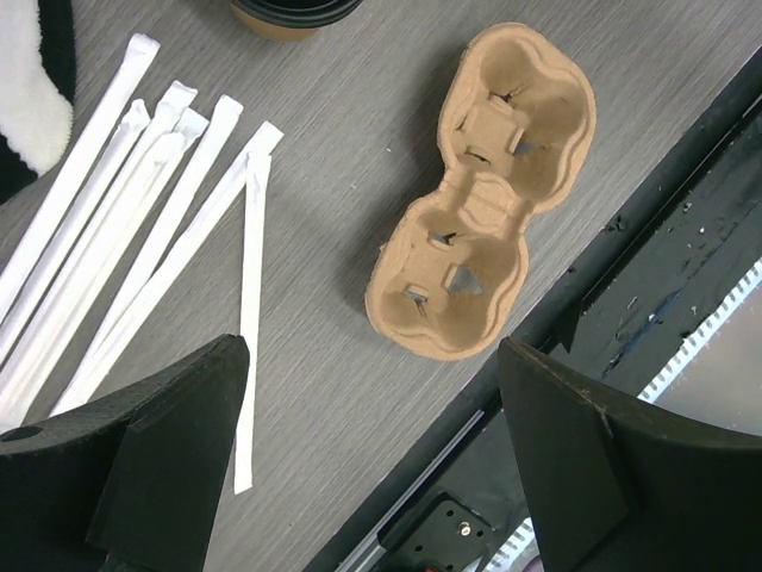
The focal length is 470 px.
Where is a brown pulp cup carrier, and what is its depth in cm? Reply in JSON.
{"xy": [517, 119], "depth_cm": 33.1}
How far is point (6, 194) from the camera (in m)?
0.258
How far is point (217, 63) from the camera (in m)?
0.280
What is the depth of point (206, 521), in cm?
11.4
